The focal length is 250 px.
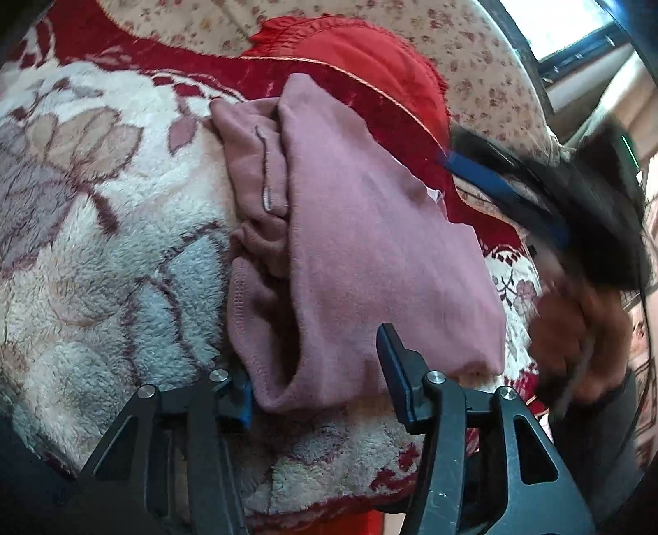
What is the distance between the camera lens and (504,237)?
0.62 metres

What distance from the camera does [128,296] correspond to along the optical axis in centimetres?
8.0

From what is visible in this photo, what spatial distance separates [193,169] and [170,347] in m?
0.10

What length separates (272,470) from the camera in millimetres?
224

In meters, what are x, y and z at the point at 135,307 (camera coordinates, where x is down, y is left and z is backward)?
(0.015, 0.077, -0.081)

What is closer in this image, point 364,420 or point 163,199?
point 163,199

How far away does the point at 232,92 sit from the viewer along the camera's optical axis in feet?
0.62

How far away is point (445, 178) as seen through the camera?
0.39 m

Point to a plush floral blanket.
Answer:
[82, 230]

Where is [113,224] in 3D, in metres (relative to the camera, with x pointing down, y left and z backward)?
(-0.020, 0.093, -0.081)

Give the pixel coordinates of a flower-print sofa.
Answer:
(485,70)

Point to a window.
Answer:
[576, 45]

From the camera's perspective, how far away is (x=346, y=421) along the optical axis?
297 millimetres

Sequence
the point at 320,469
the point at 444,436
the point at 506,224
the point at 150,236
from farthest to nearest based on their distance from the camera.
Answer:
1. the point at 506,224
2. the point at 320,469
3. the point at 150,236
4. the point at 444,436

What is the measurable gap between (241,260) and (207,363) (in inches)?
1.98

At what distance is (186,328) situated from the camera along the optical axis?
0.308 feet

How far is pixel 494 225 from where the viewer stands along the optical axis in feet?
2.04

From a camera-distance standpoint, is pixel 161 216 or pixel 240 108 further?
pixel 240 108

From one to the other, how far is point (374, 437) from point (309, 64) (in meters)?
0.53

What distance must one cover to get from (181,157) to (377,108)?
0.25 metres
